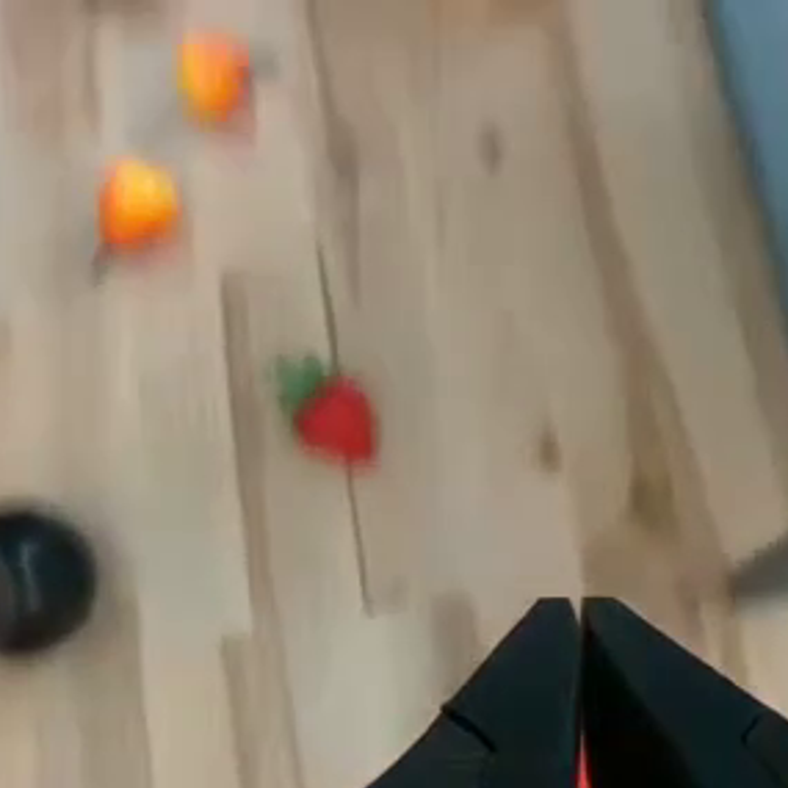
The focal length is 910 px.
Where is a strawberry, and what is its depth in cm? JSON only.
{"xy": [327, 405], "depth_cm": 35.2}
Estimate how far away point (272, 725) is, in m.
0.345
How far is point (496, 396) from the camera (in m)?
0.379
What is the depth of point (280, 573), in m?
0.359
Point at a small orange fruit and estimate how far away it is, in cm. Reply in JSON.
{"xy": [136, 203], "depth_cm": 37.2}
